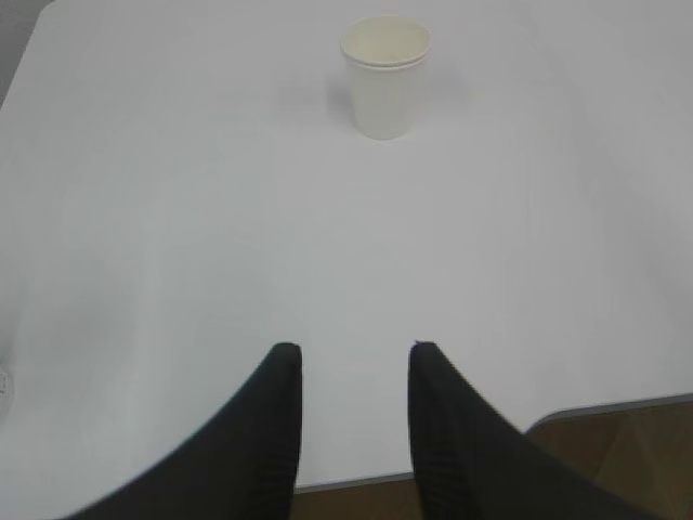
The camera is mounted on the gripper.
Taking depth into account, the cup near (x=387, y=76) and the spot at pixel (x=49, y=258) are 12 inches apart.
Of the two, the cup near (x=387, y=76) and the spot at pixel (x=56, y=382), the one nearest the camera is the spot at pixel (x=56, y=382).
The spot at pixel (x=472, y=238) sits 17 inches from the camera.
